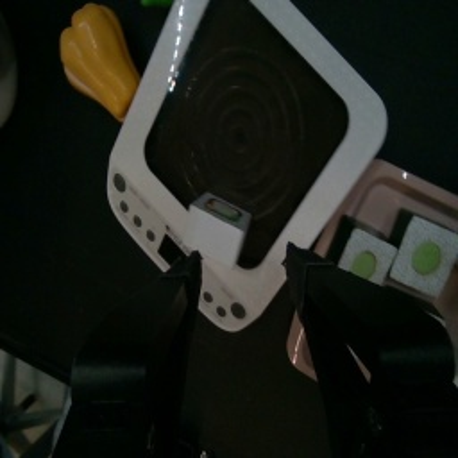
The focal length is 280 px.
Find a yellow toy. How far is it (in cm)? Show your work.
Position in the image: (101, 65)
Endpoints: (67, 76), (130, 53)
Size in pixels = sqrt((130 - 67)**2 + (76 - 53)**2) = 67 px
Real size ~ 5.4 cm
Distance from the camera = focal length * real size / size in pixels = 280 * 5.4 / 67 = 22.6 cm
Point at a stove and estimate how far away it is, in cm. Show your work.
Position in the image: (249, 152)
Endpoints: (140, 83), (329, 217)
Size in pixels = sqrt((329 - 140)**2 + (217 - 83)**2) = 232 px
Real size ~ 17.6 cm
Distance from the camera = focal length * real size / size in pixels = 280 * 17.6 / 232 = 21.2 cm
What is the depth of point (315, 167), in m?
0.215
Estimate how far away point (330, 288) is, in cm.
9.6
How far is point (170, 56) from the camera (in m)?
0.228
